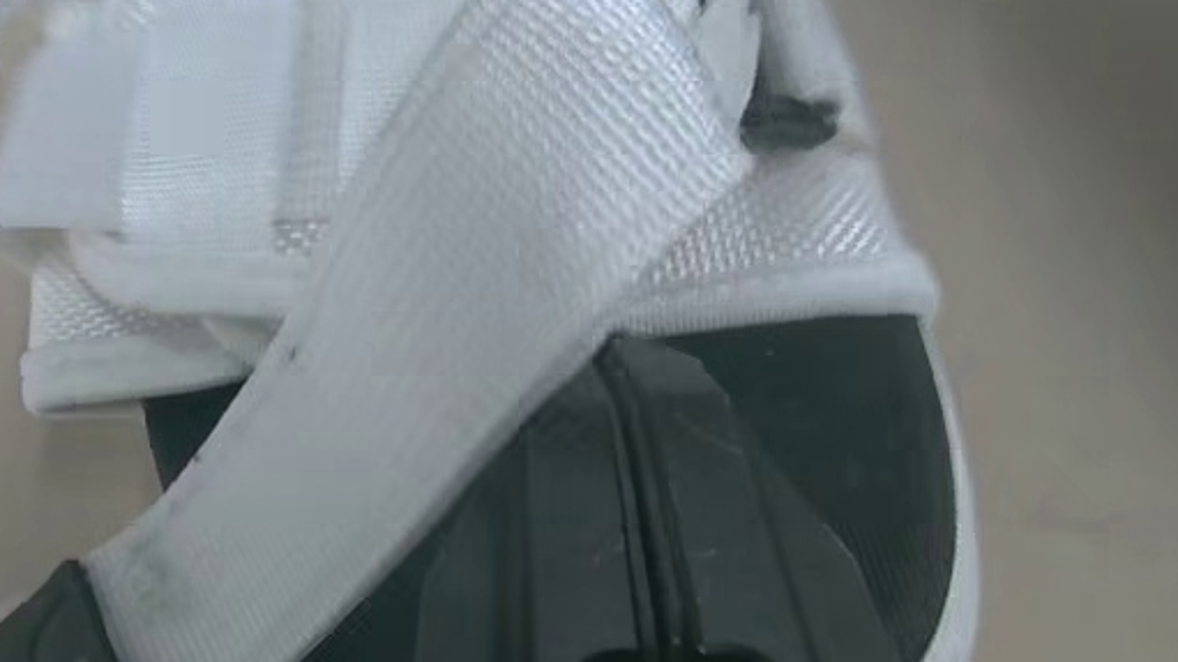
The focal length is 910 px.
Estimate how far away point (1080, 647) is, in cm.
9.3
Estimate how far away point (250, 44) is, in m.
0.110
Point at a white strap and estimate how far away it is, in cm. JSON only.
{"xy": [556, 144], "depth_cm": 7.7}
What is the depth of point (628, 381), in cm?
8.2
